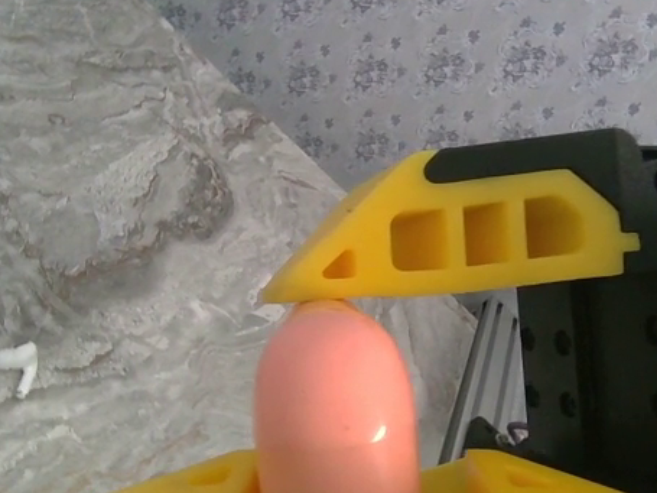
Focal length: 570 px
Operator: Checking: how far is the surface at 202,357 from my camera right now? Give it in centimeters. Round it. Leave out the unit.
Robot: 42
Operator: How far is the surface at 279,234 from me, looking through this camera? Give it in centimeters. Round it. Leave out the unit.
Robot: 56
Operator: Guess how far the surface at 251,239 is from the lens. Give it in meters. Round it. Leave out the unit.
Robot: 0.53
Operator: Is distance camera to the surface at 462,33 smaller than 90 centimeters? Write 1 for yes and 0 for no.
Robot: 1
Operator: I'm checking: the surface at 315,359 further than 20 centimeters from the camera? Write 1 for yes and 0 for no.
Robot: 0
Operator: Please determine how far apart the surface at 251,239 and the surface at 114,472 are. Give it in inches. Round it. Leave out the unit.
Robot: 10
